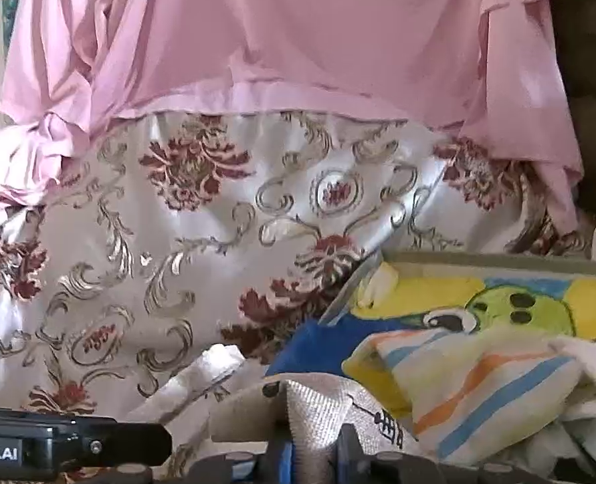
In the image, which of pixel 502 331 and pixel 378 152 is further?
pixel 378 152

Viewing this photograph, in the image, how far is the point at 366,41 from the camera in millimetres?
881

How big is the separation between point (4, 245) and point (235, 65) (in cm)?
45.9

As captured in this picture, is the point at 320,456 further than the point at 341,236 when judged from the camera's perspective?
No

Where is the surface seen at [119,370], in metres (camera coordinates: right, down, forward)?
(-0.159, 0.109, 0.409)

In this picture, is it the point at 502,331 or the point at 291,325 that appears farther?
the point at 291,325

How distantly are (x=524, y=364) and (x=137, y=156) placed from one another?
0.56 metres

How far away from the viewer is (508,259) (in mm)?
448

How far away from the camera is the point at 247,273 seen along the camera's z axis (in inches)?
19.40

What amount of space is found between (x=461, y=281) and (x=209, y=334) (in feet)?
0.81

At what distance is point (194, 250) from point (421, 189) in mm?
256

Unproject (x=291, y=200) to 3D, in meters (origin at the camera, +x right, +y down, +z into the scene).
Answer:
(-0.008, -0.047, 0.565)

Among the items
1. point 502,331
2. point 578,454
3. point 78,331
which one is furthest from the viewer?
point 78,331

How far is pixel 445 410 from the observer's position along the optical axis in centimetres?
27.7

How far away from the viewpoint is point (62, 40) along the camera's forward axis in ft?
3.09

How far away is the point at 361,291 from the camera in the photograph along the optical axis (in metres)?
0.48

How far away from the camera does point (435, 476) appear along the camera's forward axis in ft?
0.26

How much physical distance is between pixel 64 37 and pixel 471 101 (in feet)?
2.78

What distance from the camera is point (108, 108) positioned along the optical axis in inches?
34.51

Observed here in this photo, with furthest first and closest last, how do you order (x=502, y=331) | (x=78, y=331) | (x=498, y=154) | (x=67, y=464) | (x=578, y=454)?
(x=498, y=154), (x=78, y=331), (x=502, y=331), (x=578, y=454), (x=67, y=464)

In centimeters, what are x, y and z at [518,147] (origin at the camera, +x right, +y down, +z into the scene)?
(29.5, -13.6, 61.9)

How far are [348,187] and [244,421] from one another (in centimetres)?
46.4

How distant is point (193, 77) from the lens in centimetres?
89.1
